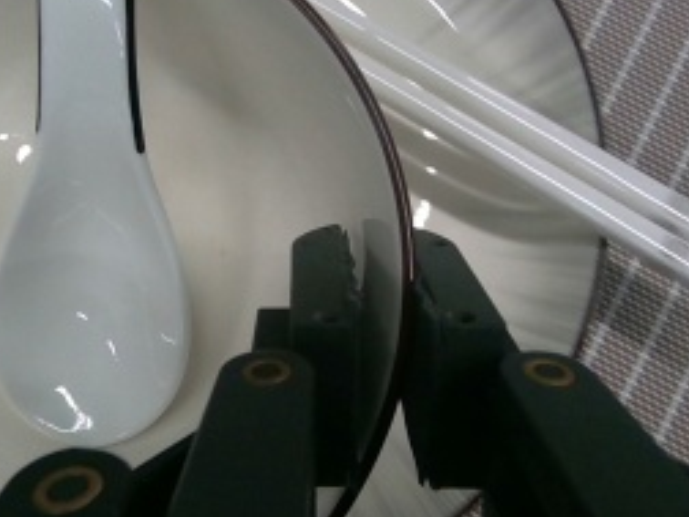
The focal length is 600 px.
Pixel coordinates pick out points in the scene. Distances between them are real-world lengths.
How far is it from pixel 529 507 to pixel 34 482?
4.9cm

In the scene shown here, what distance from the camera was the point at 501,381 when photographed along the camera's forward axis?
0.070 metres

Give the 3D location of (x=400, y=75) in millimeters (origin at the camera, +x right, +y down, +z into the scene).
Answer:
(14, -47, 152)

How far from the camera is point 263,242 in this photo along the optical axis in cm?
12.3

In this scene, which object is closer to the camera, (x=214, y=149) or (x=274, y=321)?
(x=274, y=321)

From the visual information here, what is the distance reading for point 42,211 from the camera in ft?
0.379

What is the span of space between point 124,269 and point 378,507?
73 mm

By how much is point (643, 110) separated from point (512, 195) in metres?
0.052

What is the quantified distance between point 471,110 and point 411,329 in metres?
0.083

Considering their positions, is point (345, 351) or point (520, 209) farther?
point (520, 209)

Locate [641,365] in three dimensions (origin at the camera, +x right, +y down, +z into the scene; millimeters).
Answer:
(78, 28, 160)

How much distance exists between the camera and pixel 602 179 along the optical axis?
0.429 feet

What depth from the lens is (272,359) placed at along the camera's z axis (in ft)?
0.224

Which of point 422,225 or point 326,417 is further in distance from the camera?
point 422,225

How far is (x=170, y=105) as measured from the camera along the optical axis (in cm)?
11.7

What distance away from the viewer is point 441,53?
0.494 ft

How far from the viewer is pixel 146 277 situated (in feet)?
0.397

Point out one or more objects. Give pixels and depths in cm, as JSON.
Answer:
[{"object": "spoon", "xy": [88, 285], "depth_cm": 11.9}]
